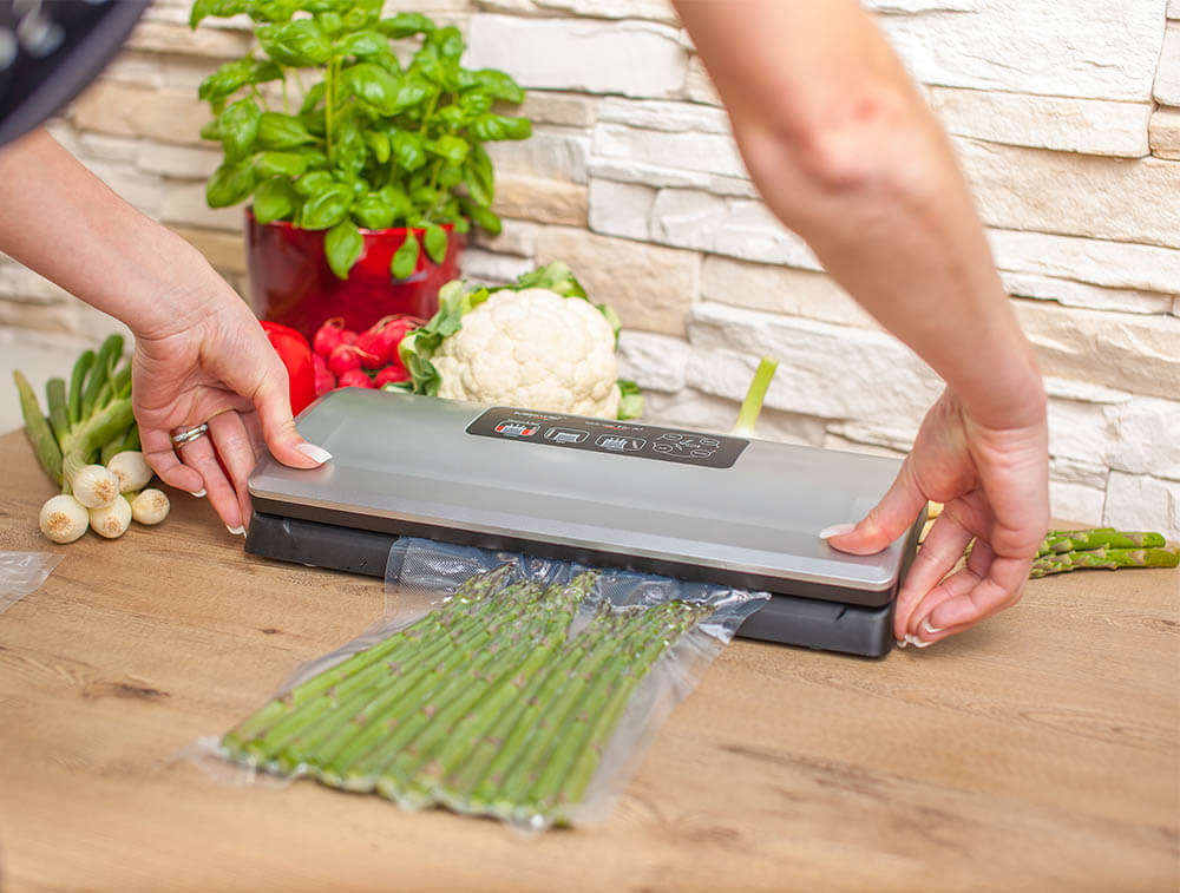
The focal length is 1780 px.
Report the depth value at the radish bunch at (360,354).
Roughly 1171 millimeters.

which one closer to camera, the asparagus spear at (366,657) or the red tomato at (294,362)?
The asparagus spear.

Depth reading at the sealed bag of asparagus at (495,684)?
Roughly 847 millimeters.

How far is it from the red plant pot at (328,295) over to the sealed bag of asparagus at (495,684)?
Roughly 434 millimeters.

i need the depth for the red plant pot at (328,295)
Roughly 1200 millimeters.

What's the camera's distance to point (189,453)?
Roughly 1026 millimeters.

